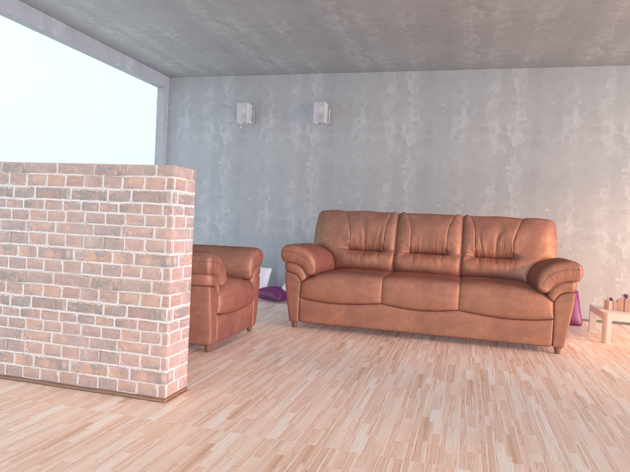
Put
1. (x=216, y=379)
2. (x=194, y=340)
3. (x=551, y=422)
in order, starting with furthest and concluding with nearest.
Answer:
(x=194, y=340)
(x=216, y=379)
(x=551, y=422)

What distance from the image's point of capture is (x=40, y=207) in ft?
8.51

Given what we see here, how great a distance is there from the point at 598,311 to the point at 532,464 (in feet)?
9.57

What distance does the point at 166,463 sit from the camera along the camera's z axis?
1.84m

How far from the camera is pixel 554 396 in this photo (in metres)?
2.80

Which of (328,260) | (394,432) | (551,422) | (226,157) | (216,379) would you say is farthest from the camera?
(226,157)

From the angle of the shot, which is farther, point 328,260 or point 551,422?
point 328,260

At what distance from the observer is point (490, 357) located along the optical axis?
11.8 feet

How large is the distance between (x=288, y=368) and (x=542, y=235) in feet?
8.40

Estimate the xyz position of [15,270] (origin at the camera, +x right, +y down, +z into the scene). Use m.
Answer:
(-1.45, 0.17, 2.64)

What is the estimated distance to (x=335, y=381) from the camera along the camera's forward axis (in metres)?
2.87

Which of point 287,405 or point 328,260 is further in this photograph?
point 328,260

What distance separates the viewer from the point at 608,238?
5252 mm

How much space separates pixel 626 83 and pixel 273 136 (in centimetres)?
358

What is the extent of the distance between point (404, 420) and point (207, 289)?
4.83ft

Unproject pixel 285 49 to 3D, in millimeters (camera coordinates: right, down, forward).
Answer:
(-279, -1780, 5201)

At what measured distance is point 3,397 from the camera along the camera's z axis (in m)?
2.39

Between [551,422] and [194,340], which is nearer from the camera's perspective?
[551,422]

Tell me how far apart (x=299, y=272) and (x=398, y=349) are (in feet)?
3.29

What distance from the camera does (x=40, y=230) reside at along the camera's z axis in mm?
2595

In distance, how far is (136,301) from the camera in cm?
246

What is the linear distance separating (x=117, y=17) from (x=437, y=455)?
4.23 meters

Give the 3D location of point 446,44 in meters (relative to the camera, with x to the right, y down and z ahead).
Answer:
(1.17, -1.70, 4.84)
